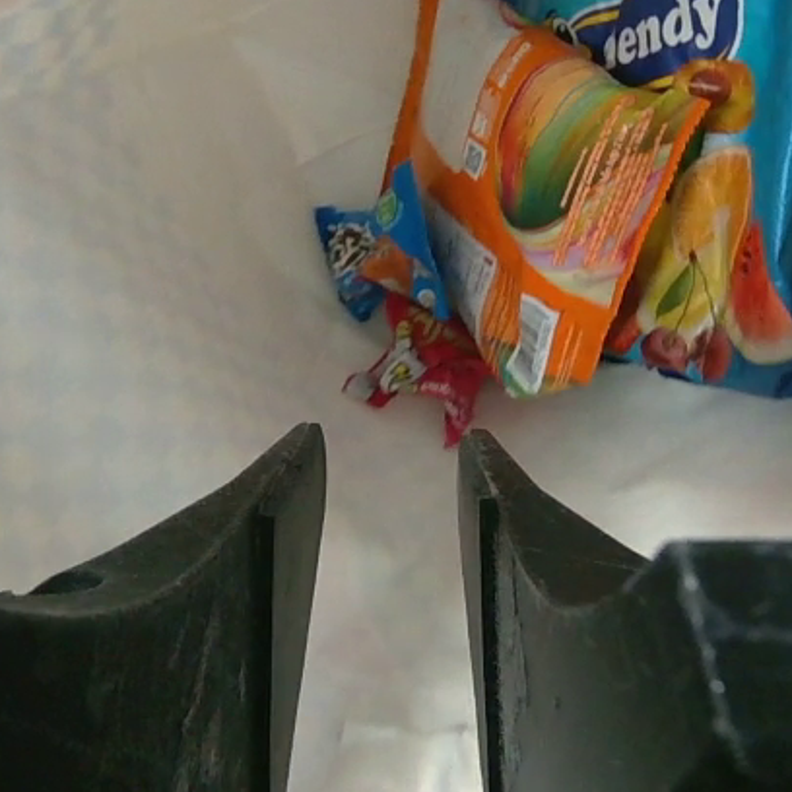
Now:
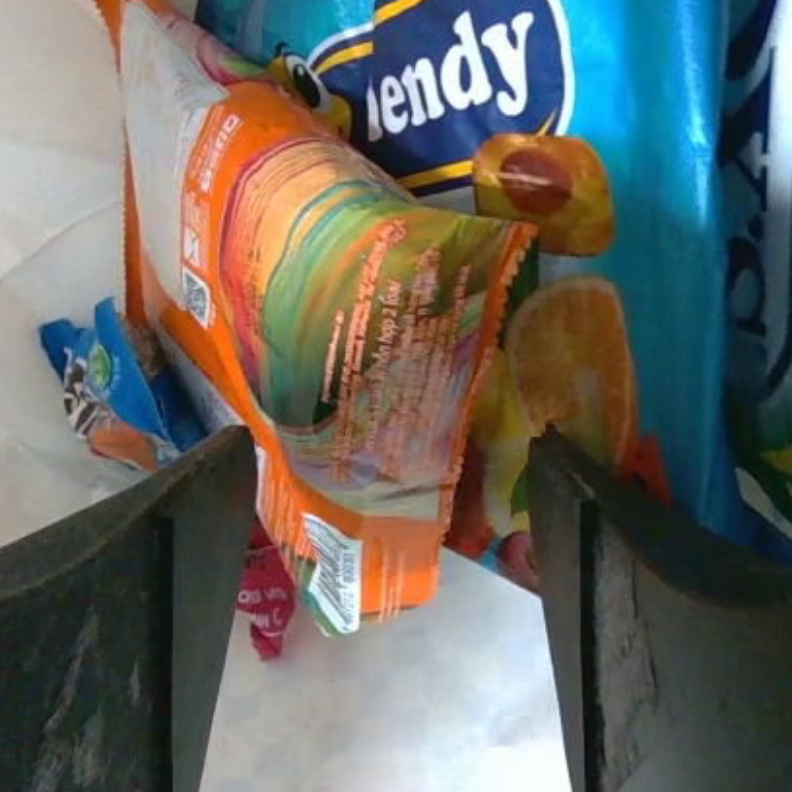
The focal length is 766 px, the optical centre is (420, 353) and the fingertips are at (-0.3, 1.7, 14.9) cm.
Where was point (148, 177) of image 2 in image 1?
[448, 87]
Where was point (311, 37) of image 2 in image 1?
[575, 6]
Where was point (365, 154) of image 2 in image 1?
[607, 71]
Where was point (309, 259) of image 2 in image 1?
[570, 119]
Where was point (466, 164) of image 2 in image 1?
[669, 78]
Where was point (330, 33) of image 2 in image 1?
[588, 5]
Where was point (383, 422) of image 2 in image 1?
[595, 222]
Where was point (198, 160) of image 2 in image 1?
[497, 69]
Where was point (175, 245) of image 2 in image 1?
[465, 126]
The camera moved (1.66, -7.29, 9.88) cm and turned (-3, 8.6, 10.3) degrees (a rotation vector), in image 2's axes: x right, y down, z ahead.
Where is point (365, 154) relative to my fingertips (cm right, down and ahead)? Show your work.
Match in image 1: (607, 71)
Lens distortion: small
Without the rotation = (607, 71) rotated by (3, -8.6, -10.3) degrees = (435, 12)
Parallax in y = 12 - 154 = -142 px
Pixels from centre = 12 - 353 = -341 px
Depth = (focal length × move down - pixels from centre × move ahead) / parallax = (766 × (-7.29) - (-341) × 9.88) / (-142) = (-5584.14 - (-3369.08)) / (-142) = -2215.06 / (-142) = 15.6 cm
Right of the camera = (x - centre x) × depth / focal length = (365 - 420) × 15.6 / 766 = -1.1 cm
Down from the camera = (y - centre y) × depth / focal length = (154 - 353) × 15.6 / 766 = -4.1 cm
Offset = (right, down, depth) - fingertips = (-1.1, -4.1, 15.6) - (-0.3, 1.7, 14.9) = (-0.8, -5.8, 0.7) cm
Between the fingers? no
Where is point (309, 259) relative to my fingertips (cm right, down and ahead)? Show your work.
Match in image 1: (570, 119)
Lens distortion: small
Without the rotation = (570, 119) rotated by (3, -8.6, -10.3) degrees = (408, 65)
Parallax in y = 65 - 259 = -194 px
Pixels from centre = 65 - 353 = -288 px
Depth = (focal length × move down - pixels from centre × move ahead) / parallax = (766 × (-7.29) - (-288) × 9.88) / (-194) = (-5584.14 - (-2845.44)) / (-194) = -2738.7 / (-194) = 14.1 cm
Right of the camera = (x - centre x) × depth / focal length = (309 - 420) × 14.1 / 766 = -2.0 cm
Down from the camera = (y - centre y) × depth / focal length = (259 - 353) × 14.1 / 766 = -1.7 cm
Offset = (right, down, depth) - fingertips = (-2.0, -1.7, 14.1) - (-0.3, 1.7, 14.9) = (-1.7, -3.4, -0.8) cm
Between the fingers? no
